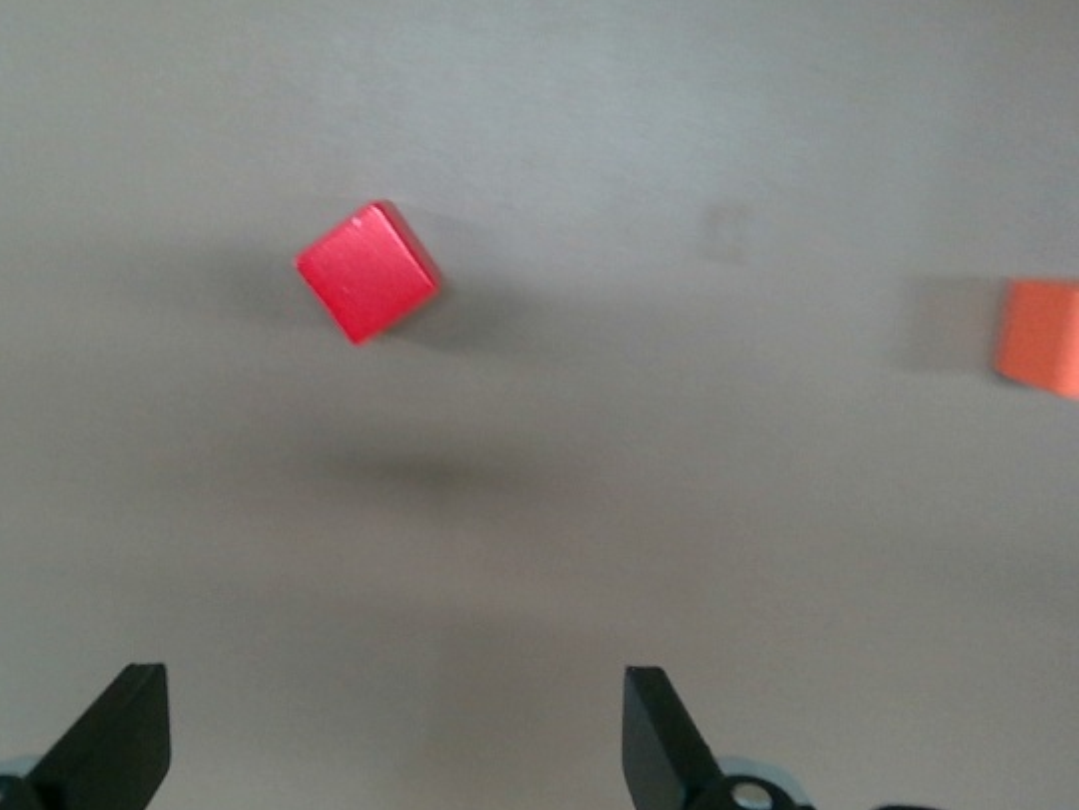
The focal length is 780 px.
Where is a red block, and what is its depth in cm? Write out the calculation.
Position in the image: (371, 272)
Endpoints: (337, 225), (403, 315)
Size in the image = √((403 − 337)² + (315 − 225)²) = 112 px
Actual size ≈ 5.0 cm
Depth = focal length × actual size ÷ size in the image = 780 × 5.0 ÷ 112 = 34.8 cm
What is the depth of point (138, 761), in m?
0.136
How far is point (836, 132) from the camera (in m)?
0.375
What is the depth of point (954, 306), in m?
0.395
